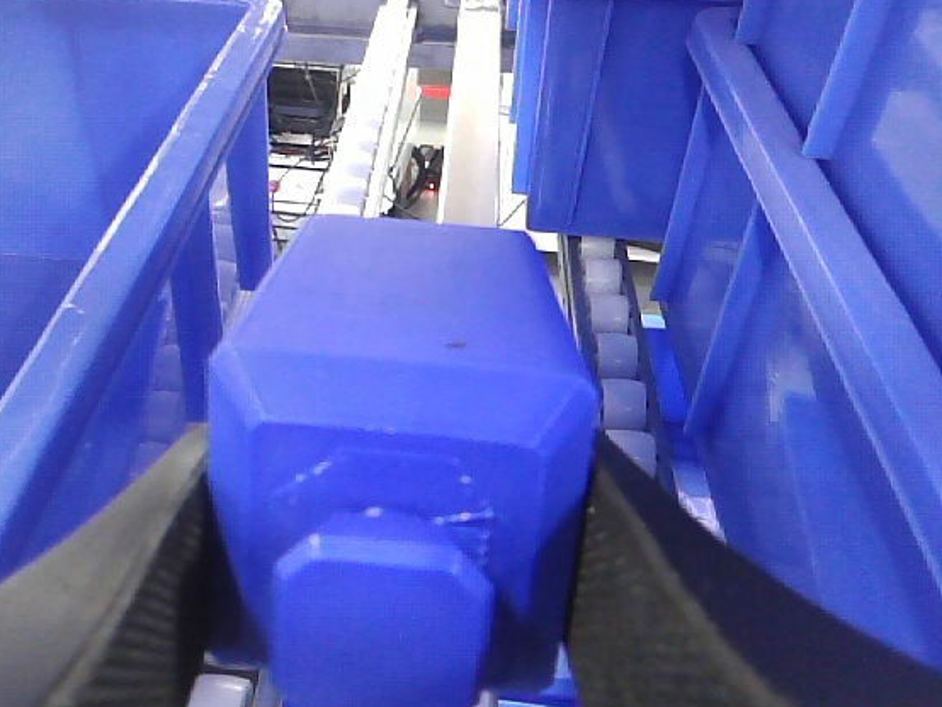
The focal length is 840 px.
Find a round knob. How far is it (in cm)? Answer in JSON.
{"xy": [402, 441], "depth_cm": 8.9}
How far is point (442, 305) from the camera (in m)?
0.11
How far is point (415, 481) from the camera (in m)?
0.09
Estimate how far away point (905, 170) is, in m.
0.26
